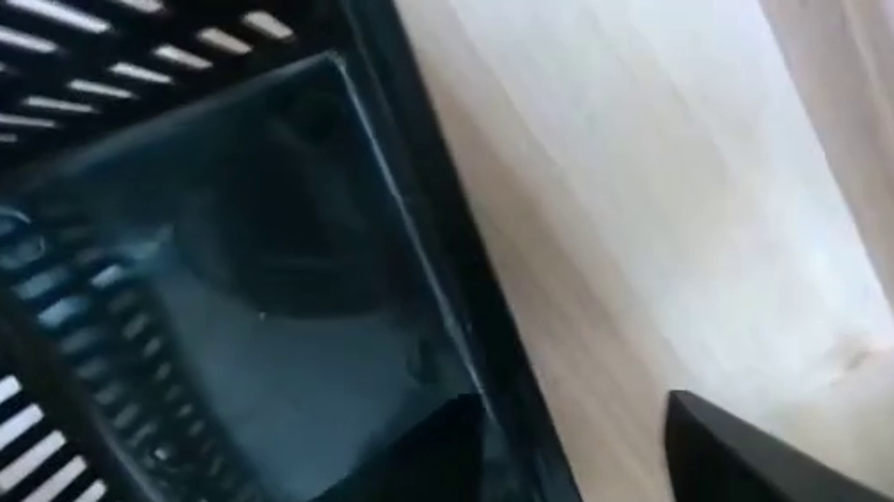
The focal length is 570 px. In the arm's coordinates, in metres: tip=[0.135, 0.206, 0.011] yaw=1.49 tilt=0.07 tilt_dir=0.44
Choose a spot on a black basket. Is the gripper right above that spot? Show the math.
Black basket: at (213, 316)
Spot straight below the gripper: (561, 350)
Error right in the picture ≈ -0.074 m
Error up in the picture ≈ 0.014 m
Picture right, in the arm's axes = (cos(yaw), sin(yaw)) = (cos(1.49), sin(1.49)) = (0.081, 0.997)
Picture up, in the arm's axes = (-sin(yaw), cos(yaw)) = (-0.997, 0.081)
Move = error right × picture right + error up × picture up = -0.074 × (0.081, 0.997) + 0.014 × (-0.997, 0.081) = (-0.020, -0.073) m
New position = tip + move = (0.135, 0.206) + (-0.020, -0.073) = (0.115, 0.133) m
Length of the move = √((-0.020)² + (-0.073)²) = 0.076 m
Lined up (within 0.02 m)? 0.076 ≥ 0.02, so no
